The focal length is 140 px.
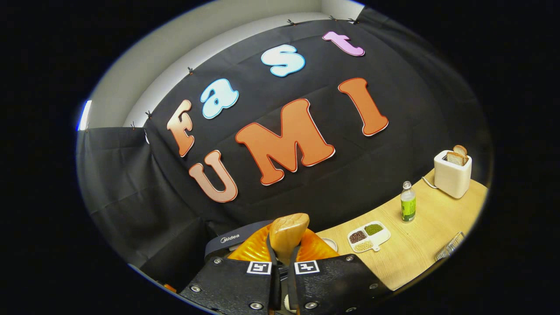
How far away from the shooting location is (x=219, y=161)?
0.661m

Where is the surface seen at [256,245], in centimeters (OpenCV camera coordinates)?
(-2.0, 7.7, 9.2)

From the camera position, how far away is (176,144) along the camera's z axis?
2.352 feet

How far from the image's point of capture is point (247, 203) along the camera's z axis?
0.705 meters

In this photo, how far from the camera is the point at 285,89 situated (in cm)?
54.2

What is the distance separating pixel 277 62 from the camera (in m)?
0.515

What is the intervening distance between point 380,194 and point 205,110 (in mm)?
1052

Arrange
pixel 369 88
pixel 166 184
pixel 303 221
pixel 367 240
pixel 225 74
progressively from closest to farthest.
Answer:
pixel 303 221 → pixel 367 240 → pixel 369 88 → pixel 225 74 → pixel 166 184

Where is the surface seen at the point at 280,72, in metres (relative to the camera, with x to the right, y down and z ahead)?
(-0.002, -0.464, 0.525)

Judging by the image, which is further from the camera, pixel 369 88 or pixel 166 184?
pixel 166 184

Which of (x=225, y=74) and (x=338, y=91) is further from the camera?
(x=225, y=74)

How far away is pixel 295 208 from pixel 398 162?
0.591 meters

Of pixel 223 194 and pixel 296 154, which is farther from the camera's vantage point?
pixel 223 194

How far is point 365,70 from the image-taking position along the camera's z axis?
450 mm

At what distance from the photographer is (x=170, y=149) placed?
29.27 inches

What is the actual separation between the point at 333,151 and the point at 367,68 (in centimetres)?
53.1

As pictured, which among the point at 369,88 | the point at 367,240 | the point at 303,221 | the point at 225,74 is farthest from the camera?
the point at 225,74

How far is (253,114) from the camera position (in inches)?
23.05

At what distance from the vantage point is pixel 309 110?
1.783ft

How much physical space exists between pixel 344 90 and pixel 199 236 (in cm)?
126.0

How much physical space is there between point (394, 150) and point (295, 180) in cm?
52.2

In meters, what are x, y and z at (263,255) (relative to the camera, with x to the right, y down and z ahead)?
(-0.013, 0.078, 0.079)

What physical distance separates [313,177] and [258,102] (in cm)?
45.7
